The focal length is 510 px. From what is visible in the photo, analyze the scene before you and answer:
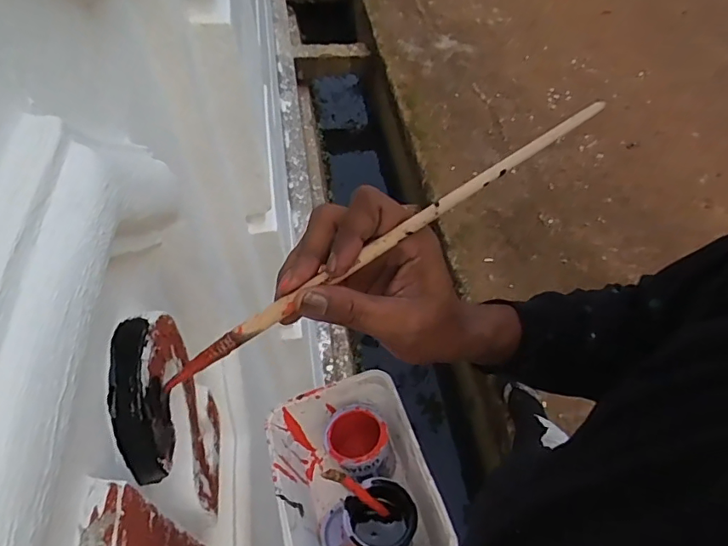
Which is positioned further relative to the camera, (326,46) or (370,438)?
(326,46)

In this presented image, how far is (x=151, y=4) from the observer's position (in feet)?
1.367

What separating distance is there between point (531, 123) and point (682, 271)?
1.812 m

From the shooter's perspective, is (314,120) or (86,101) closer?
(86,101)

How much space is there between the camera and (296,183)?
2.072 meters

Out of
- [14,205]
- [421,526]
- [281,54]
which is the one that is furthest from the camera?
[281,54]

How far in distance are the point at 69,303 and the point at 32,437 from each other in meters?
0.052

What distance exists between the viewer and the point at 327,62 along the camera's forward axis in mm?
2583

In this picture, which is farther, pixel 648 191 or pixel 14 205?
pixel 648 191

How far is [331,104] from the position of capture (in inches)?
108.02

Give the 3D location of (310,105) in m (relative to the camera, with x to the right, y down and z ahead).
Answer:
(-0.274, -0.865, 2.650)

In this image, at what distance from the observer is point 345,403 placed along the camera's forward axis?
1.563 feet

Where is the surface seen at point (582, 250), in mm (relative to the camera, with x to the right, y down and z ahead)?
(730, -75, 1715)

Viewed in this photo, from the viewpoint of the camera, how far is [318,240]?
1.005 ft

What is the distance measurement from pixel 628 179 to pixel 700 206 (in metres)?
0.248

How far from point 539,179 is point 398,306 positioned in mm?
1769

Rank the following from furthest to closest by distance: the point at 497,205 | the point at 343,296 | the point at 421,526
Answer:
1. the point at 497,205
2. the point at 421,526
3. the point at 343,296

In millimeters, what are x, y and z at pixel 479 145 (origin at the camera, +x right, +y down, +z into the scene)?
(455, -502, 2031)

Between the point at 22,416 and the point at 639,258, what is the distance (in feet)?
6.151

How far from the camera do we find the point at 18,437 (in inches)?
6.41

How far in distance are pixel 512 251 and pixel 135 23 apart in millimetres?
1491

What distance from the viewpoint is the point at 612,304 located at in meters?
0.425

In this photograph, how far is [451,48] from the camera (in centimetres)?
236.6
